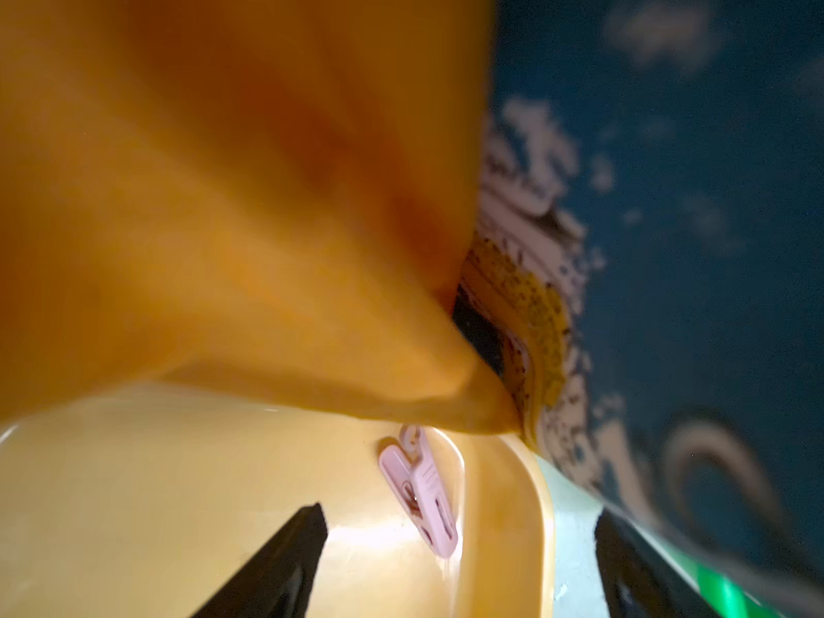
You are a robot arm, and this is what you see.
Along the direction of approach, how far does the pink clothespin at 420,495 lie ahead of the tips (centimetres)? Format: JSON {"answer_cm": 5.1}
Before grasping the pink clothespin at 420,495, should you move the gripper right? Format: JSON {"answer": false}
